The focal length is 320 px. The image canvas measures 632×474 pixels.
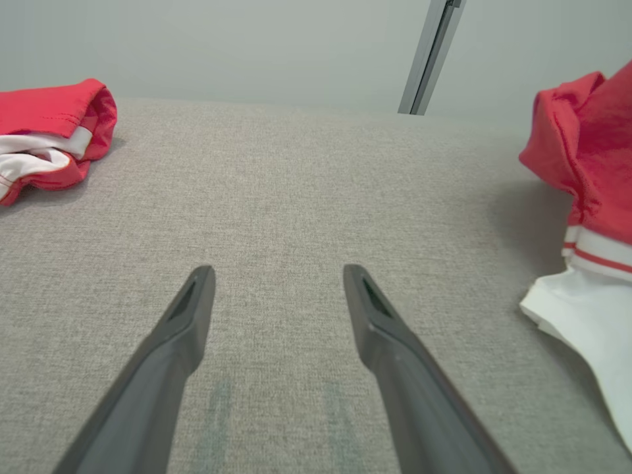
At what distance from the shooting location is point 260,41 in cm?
60.5

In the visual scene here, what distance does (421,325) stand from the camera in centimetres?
17.0

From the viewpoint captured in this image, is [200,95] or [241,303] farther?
[200,95]

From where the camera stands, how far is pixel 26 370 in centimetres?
12.5

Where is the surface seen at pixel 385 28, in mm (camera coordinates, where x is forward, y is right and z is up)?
(623, 129, 389)

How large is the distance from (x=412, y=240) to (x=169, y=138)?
0.226 metres

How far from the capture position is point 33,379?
0.404 ft

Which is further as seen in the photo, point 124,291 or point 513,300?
point 513,300

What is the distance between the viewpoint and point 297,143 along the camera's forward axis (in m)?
0.302

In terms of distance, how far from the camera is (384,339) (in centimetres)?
7.5

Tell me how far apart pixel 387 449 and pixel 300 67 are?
66.7 cm

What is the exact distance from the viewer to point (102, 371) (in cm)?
13.0

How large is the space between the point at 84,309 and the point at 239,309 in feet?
0.254

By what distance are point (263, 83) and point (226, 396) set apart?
64.7 centimetres

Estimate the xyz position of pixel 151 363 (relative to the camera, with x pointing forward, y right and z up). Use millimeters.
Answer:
(66, -36, -28)

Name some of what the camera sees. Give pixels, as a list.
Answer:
- white band (623, 342)

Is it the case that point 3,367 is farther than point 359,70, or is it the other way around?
point 359,70

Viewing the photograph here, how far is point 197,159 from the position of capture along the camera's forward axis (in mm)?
258
